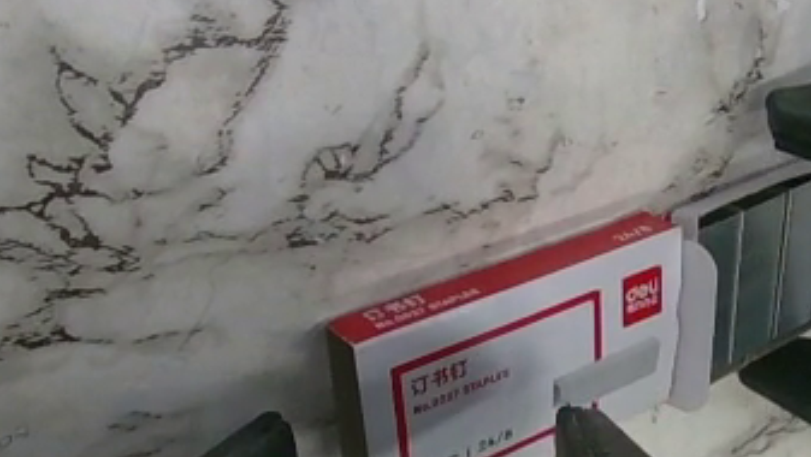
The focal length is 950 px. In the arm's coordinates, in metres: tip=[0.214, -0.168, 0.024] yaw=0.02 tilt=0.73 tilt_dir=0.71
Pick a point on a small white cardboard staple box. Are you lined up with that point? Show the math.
Small white cardboard staple box: pixel (451, 376)
Spot straight below the gripper: (409, 417)
Offset right in the image ≈ 0.007 m
Offset up in the image ≈ 0.005 m
Image right, in the arm's axes = (cos(yaw), sin(yaw)) = (cos(0.02), sin(0.02)) = (1.000, 0.020)
Image up, in the arm's axes = (-sin(yaw), cos(yaw)) = (-0.020, 1.000)
Move = offset right × image right + offset up × image up = 0.007 × (1.000, 0.020) + 0.005 × (-0.020, 1.000) = (0.007, 0.005) m
Goal = tip + move = (0.214, -0.168) + (0.007, 0.005) = (0.221, -0.163) m
Length of the move = √(0.007² + 0.005²) = 0.009 m
Lined up (within 0.02 m)? 0.009 < 0.02, so yes
